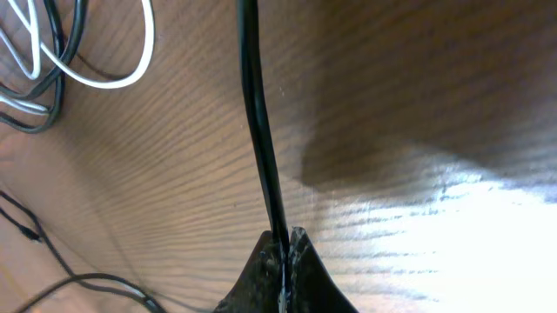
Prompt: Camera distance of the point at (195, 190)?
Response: about 149 millimeters

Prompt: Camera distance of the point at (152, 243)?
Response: about 202 millimeters

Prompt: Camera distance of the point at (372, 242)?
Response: about 107 millimeters

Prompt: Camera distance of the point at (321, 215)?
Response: about 113 millimeters

